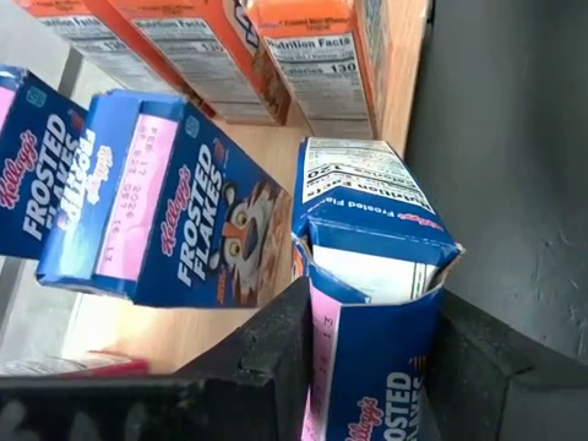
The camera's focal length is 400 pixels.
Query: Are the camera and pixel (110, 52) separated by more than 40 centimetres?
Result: no
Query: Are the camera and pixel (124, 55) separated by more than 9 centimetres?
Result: yes
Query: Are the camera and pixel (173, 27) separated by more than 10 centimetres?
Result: yes
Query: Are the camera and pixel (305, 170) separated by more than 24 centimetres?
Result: no
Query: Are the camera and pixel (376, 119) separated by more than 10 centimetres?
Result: yes
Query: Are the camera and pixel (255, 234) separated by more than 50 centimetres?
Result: no
